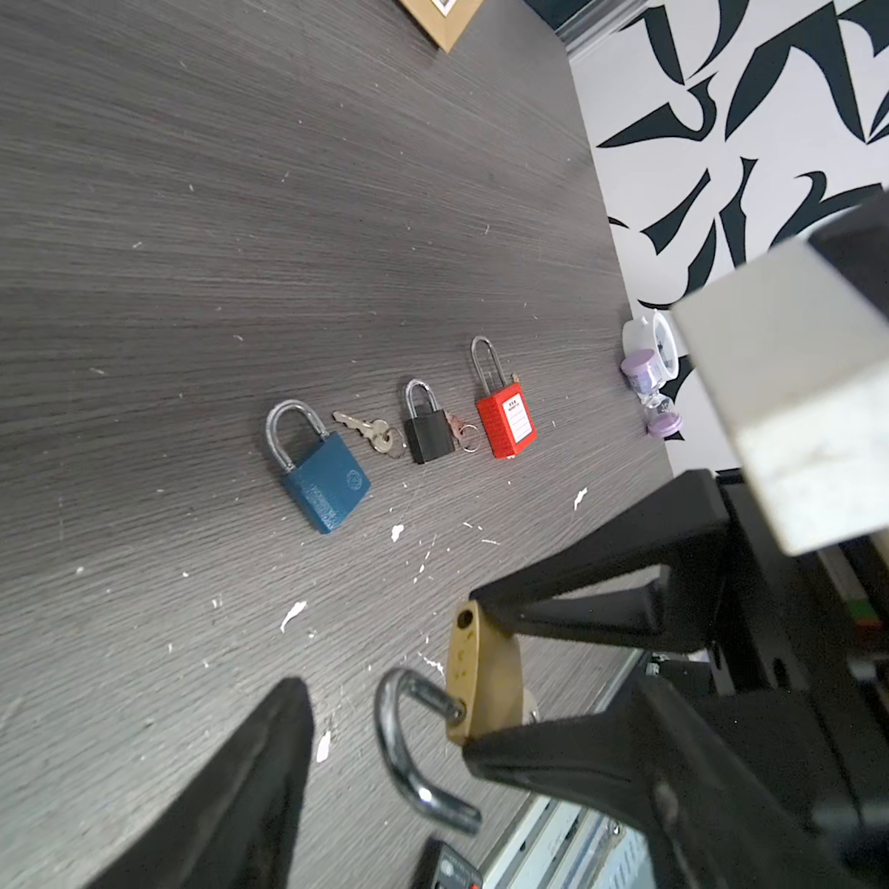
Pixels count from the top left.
Would 'it's to the left of the red padlock at x=504, y=412' be a correct hint for locating the blue padlock at x=326, y=483 in this photo?

Yes.

Printing this photo line by line beginning at the top, would the brass padlock at x=484, y=650 start printing earlier than the black padlock at x=430, y=433?

No.

If pixel rows were numbered from the bottom of the photo upward, which of the black padlock at x=430, y=433 or the brass padlock at x=484, y=650 would sit on a lower-numbered row?

The brass padlock.

Pushing the brass padlock at x=484, y=650 in a straight line until it touches the blue padlock at x=326, y=483: which way does the brass padlock at x=484, y=650 travel in the camera's view, left or right?

Left.

Suppose a sound pulse were emitted from the camera. Which would it hit later, the red padlock at x=504, y=412 or the brass padlock at x=484, y=650?

The red padlock.

